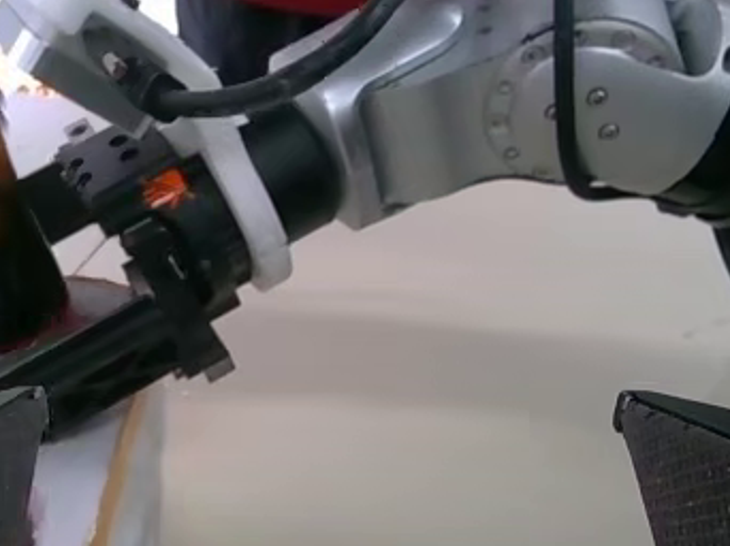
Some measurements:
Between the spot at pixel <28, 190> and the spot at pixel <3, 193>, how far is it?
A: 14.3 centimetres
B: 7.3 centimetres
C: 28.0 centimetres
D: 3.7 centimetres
D: 3.7 centimetres

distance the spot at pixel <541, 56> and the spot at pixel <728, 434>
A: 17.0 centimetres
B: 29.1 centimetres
A: 17.0 centimetres

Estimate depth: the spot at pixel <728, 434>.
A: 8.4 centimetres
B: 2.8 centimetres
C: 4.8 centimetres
A: 8.4 centimetres

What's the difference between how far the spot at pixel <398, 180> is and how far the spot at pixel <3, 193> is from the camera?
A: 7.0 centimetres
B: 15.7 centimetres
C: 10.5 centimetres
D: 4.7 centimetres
D: 4.7 centimetres

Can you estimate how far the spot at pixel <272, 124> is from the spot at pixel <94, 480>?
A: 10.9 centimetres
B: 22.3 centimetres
A: 10.9 centimetres

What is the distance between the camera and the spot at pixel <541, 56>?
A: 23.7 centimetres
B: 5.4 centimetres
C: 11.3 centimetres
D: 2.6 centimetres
A: 23.7 centimetres

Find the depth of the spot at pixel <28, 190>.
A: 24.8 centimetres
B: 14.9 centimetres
A: 24.8 centimetres

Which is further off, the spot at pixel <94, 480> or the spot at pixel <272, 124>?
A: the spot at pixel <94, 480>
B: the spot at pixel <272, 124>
B: the spot at pixel <272, 124>

